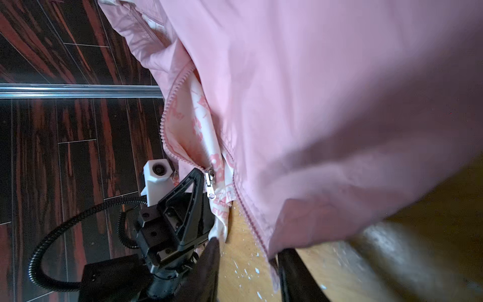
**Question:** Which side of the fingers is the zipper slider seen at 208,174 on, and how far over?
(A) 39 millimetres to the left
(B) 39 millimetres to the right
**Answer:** A

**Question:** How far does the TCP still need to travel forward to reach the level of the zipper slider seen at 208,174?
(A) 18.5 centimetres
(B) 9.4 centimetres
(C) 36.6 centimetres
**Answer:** B

